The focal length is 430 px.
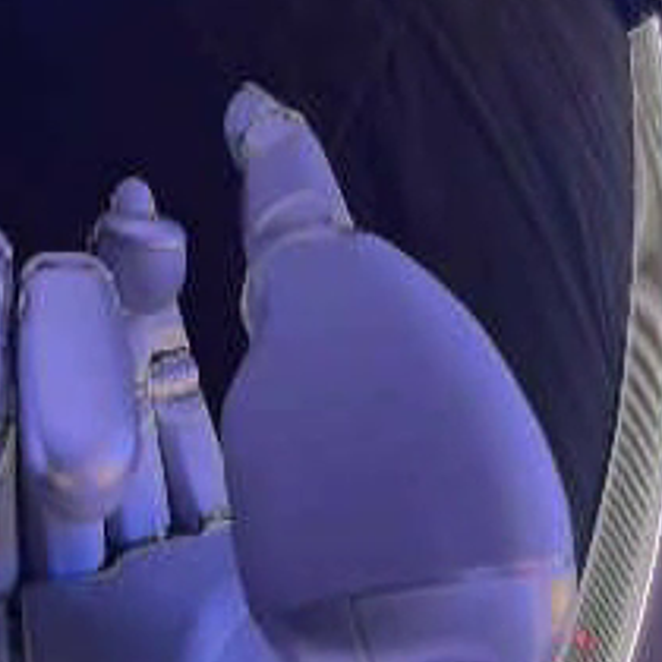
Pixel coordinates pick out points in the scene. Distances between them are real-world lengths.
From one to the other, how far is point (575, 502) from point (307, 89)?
116.8cm

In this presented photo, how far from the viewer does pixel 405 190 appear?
2.743 feet

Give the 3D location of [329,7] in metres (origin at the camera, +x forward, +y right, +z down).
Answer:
(0.748, 0.016, -0.511)

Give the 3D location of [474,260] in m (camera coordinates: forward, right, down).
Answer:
(0.973, 0.339, -0.127)

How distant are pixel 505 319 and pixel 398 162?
1.440 ft

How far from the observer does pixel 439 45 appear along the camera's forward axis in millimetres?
966

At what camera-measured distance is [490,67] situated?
111.0 centimetres

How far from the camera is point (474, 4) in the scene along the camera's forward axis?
3.654 feet

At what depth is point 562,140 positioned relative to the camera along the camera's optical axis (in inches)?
53.15

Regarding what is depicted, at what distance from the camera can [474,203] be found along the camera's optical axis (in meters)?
0.991

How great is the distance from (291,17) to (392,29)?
0.925 feet

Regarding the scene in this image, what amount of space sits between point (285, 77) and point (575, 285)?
3.584 feet

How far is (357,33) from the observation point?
789mm

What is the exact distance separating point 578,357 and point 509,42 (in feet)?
2.699

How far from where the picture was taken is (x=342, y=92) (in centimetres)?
74.8

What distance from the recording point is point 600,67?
179.6cm

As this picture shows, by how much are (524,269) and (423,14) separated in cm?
59.1

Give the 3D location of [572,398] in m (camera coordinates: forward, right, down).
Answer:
(1.207, 0.740, 0.173)
